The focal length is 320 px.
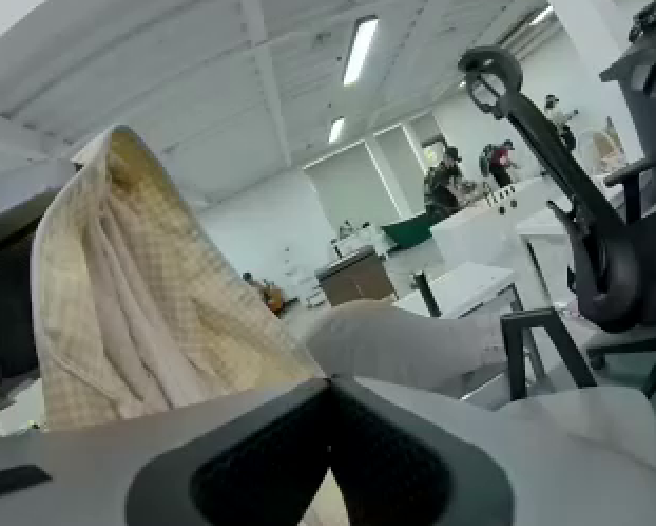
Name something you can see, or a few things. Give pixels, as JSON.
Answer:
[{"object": "clothing", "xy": [140, 288]}]

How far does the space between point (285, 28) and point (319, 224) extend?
3.245 meters

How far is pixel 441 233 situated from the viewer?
3.697 m

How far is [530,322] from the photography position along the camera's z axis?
1.846 ft

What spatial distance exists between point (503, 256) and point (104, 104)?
4.212 m

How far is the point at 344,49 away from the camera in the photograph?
9.798 ft

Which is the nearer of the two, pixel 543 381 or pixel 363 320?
pixel 363 320

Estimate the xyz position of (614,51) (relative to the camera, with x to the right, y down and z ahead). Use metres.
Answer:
(1.399, -0.976, 1.011)

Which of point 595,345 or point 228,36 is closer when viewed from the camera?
point 595,345

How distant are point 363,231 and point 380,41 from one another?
2.952m

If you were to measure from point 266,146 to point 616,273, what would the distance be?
4.600m

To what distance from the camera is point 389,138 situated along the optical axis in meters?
5.200

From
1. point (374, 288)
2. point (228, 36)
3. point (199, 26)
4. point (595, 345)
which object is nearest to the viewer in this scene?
point (595, 345)

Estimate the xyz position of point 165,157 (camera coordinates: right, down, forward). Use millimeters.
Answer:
(-2027, -1267, 3571)

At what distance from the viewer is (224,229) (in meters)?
5.130

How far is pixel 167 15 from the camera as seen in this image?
5.077 feet

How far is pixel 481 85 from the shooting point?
0.706m

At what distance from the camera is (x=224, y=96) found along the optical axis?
2869 millimetres
